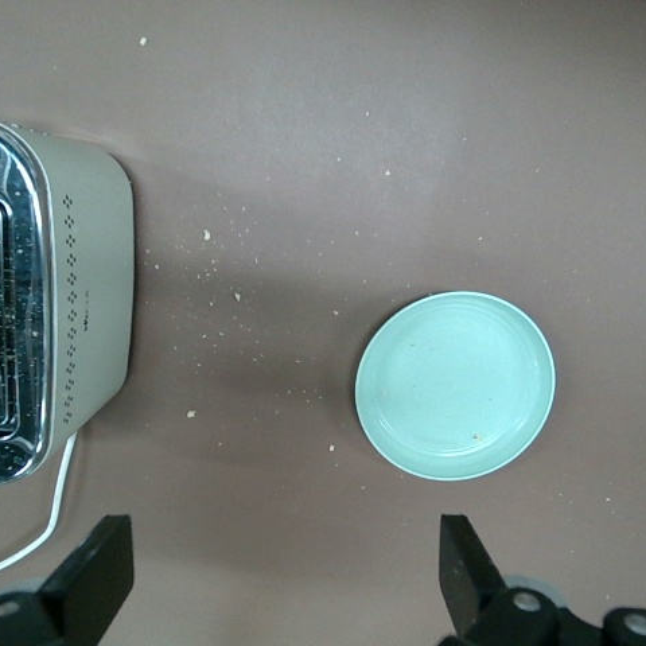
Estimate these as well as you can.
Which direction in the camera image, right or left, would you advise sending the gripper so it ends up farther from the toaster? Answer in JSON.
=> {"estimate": "right"}
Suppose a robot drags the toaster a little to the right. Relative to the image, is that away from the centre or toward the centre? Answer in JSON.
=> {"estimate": "toward the centre"}
